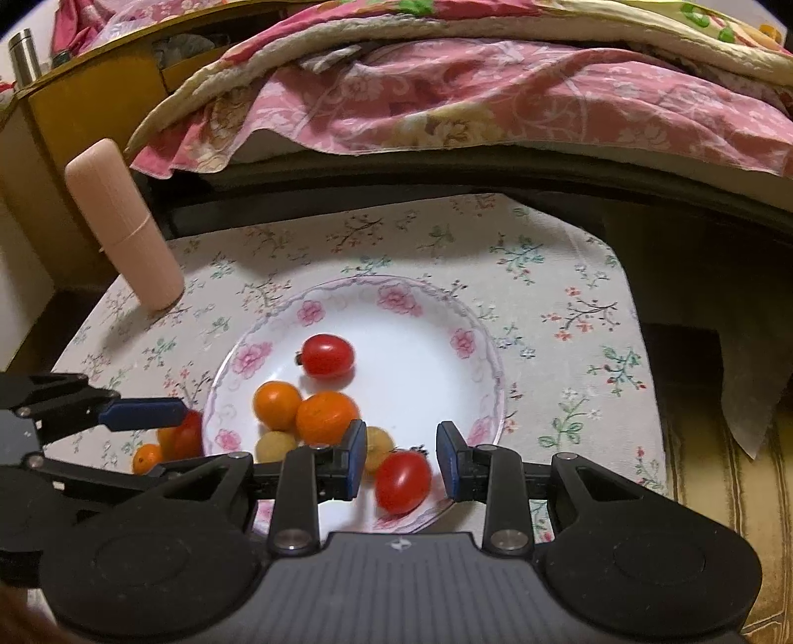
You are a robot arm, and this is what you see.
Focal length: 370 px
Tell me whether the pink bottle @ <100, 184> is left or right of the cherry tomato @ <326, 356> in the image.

left

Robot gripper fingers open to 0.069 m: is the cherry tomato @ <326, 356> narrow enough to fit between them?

yes

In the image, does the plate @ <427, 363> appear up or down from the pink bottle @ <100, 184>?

down

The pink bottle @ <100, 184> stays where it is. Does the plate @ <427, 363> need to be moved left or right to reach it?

left

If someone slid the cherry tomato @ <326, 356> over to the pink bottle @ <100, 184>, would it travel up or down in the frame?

up

